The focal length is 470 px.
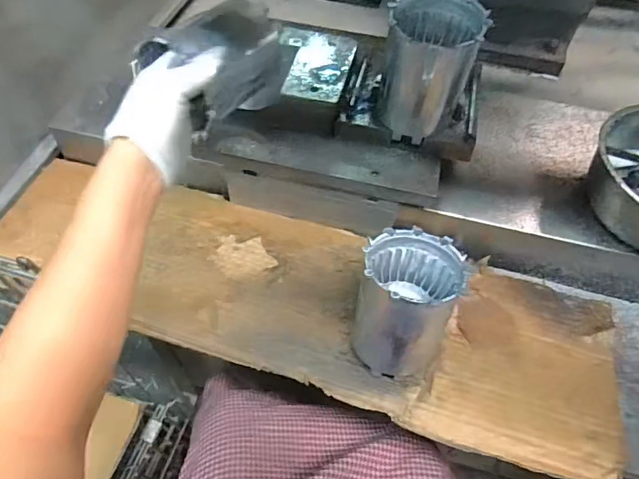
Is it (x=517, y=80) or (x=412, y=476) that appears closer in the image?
(x=412, y=476)

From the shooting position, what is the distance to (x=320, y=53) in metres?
0.57

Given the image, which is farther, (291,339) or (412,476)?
(412,476)

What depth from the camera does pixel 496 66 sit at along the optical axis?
0.92 metres

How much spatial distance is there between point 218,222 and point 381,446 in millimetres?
370

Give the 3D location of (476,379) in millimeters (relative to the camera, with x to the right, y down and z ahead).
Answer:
(161, 146, 482)

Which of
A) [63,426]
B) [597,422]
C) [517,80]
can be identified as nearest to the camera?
[63,426]

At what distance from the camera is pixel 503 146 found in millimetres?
628

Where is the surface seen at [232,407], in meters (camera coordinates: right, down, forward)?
(-0.125, 0.241, 0.653)

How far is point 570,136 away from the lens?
2.091ft

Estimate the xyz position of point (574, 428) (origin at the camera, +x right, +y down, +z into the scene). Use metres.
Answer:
(0.248, 0.185, 0.455)

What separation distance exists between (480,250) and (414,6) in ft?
0.94

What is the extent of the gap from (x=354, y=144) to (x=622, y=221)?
0.983 ft

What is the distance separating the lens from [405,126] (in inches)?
20.73

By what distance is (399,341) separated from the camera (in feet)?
1.44

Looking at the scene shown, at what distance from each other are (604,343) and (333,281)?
304 millimetres

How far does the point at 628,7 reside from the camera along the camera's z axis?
1.09 metres

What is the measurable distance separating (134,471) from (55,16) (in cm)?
68.7

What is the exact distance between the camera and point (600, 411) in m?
0.46

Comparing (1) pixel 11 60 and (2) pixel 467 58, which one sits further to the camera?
(1) pixel 11 60

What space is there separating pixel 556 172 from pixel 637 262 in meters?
0.14

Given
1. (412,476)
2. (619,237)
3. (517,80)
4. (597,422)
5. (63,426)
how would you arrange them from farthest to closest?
(517,80) > (412,476) > (619,237) > (597,422) > (63,426)

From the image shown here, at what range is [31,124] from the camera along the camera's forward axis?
2.141ft
